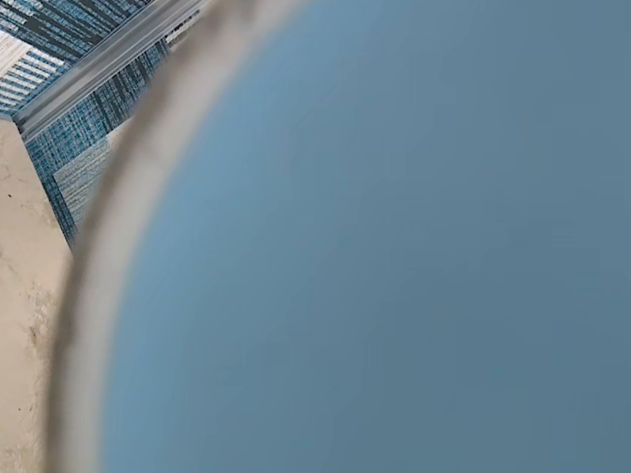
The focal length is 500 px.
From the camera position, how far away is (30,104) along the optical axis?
2.233 ft

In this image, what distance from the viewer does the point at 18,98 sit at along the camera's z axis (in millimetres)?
655

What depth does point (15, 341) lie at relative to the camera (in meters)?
0.477

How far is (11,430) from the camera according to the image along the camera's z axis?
42.4 cm

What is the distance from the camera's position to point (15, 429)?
0.430 m

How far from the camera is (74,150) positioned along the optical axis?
711 mm

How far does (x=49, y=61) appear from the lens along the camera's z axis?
63.1cm

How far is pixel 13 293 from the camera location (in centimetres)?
50.4
